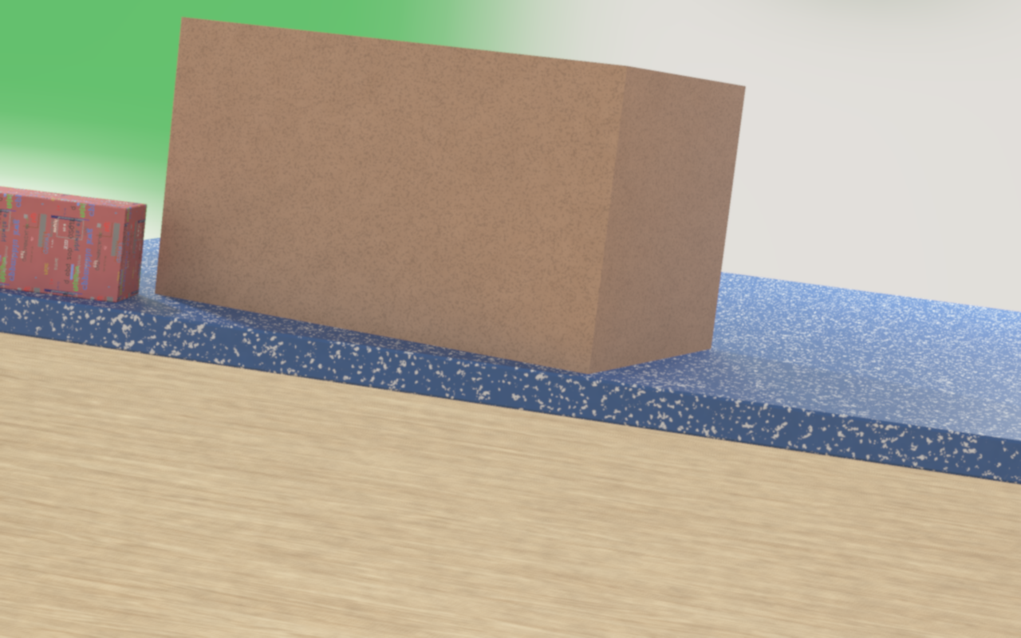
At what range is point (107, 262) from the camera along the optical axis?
56.36 inches

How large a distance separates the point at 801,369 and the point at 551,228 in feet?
0.923

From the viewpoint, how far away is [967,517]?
5161mm

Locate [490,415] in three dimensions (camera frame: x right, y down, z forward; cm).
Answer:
(-6.0, 30.0, 587.6)

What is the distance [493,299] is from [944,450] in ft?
1.110

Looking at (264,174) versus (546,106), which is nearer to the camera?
(546,106)

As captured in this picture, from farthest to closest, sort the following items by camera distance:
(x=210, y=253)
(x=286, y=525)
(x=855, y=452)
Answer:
(x=286, y=525)
(x=210, y=253)
(x=855, y=452)

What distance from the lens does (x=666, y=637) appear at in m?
3.634

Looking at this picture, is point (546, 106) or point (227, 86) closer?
point (546, 106)

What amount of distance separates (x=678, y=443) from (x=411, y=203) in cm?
443.1

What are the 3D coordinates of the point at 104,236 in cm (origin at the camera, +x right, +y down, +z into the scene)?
(-30.5, -6.2, 142.9)

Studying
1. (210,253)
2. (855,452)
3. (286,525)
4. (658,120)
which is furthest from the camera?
(286,525)

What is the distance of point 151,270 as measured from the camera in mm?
1671

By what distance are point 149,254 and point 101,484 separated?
8.680 feet

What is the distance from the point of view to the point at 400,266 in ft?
4.652

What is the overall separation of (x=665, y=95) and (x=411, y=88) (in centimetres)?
18.8

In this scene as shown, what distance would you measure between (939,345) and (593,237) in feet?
1.981

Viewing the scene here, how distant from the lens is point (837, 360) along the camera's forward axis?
1.619 metres

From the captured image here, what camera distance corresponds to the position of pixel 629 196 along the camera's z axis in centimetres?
137.4

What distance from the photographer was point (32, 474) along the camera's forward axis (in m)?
4.360

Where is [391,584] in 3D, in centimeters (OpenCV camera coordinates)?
(-23.7, 52.8, 378.2)

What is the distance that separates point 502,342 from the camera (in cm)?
138.5

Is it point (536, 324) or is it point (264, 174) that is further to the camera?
point (264, 174)
